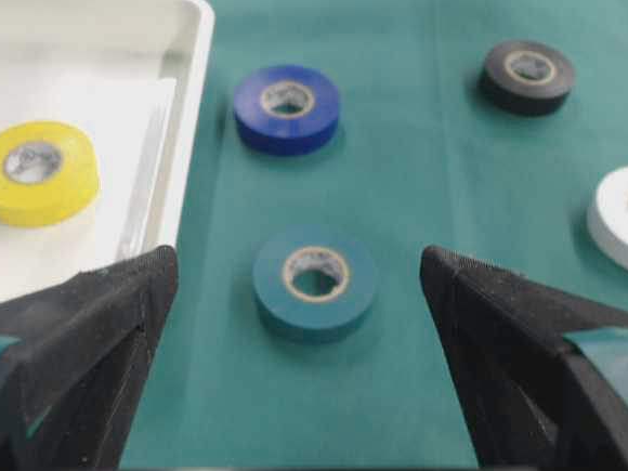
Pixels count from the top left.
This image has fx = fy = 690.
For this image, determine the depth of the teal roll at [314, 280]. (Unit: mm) approximately 409 millimetres
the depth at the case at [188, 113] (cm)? approximately 43.6 centimetres
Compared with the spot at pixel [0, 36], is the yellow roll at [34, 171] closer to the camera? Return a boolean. true
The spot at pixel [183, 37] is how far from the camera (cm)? approximately 52.0 centimetres
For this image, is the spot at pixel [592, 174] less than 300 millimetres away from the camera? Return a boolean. false
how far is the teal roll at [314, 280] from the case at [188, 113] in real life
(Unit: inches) approximately 5.3 inches
